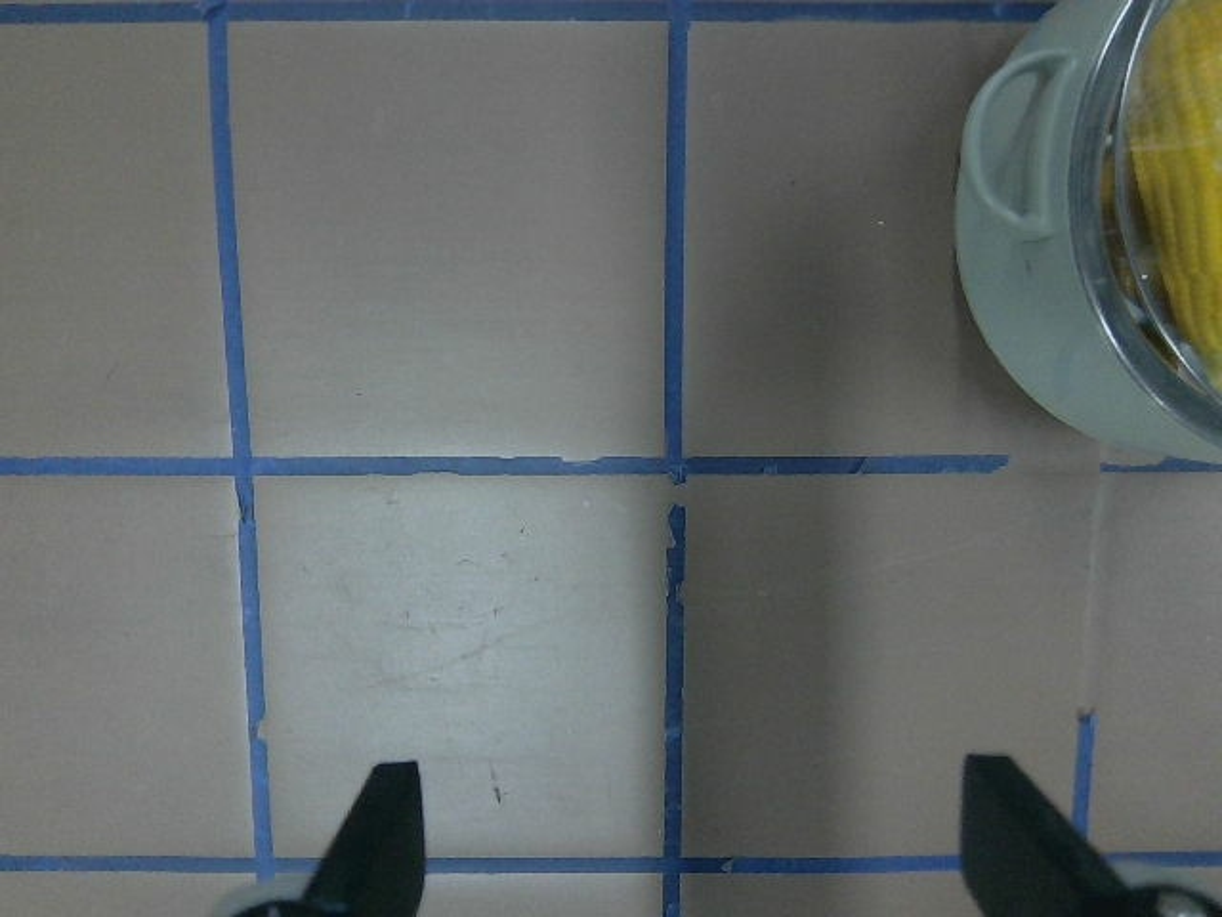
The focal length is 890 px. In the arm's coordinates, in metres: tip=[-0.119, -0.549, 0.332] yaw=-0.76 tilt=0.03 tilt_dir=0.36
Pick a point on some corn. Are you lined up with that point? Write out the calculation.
Corn: pixel (1177, 94)
Spot straight below the gripper: (635, 512)
Offset right in the image ≈ 0.233 m
Offset up in the image ≈ 0.191 m
Image right, in the arm's axes = (cos(yaw), sin(yaw)) = (cos(-0.76), sin(-0.76)) = (0.725, -0.689)
Image up, in the arm's axes = (-sin(yaw), cos(yaw)) = (0.689, 0.725)
Move = offset right × image right + offset up × image up = 0.233 × (0.725, -0.689) + 0.191 × (0.689, 0.725) = (0.301, -0.022) m
New position = tip + move = (-0.119, -0.549) + (0.301, -0.022) = (0.182, -0.571) m
Length of the move = √(0.301² + (-0.022)²) = 0.302 m
Lined up (within 0.02 m)? 0.302 ≥ 0.02, so no
